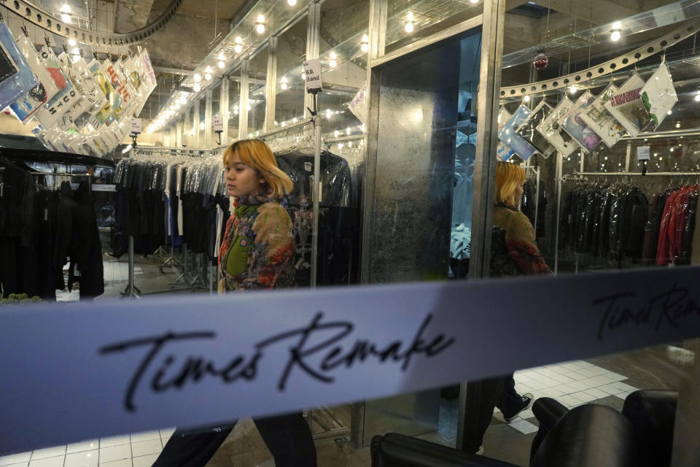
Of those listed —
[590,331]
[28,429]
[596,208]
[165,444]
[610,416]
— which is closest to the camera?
[28,429]

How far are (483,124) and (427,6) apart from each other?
36.5 inches

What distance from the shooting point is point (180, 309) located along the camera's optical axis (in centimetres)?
37

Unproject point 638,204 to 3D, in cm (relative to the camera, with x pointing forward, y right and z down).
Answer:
(230, 139, -14)

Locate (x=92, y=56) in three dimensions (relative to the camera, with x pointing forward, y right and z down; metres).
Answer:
(6.32, -3.41, -2.35)

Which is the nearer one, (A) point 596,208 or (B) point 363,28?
(A) point 596,208

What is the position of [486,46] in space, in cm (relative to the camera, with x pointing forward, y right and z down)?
(202, 58, -79)

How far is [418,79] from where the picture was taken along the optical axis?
2.79 metres

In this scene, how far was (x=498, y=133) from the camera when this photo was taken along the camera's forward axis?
225cm

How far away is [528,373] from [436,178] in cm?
151

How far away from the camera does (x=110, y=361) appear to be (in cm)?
36

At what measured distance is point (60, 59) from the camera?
15.1ft

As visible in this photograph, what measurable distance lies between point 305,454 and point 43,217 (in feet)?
10.7

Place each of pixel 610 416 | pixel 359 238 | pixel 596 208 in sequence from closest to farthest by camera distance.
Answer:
pixel 610 416, pixel 596 208, pixel 359 238

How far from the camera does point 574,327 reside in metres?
0.56

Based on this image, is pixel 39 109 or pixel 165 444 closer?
pixel 165 444

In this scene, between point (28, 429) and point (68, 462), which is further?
point (68, 462)

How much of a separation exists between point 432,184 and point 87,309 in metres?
2.60

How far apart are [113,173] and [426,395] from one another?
4.94m

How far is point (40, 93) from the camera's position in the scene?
3.87 metres

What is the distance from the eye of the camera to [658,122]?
2.18 meters

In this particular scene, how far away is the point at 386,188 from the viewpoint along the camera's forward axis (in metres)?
2.79

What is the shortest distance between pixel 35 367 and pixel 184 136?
11298 mm
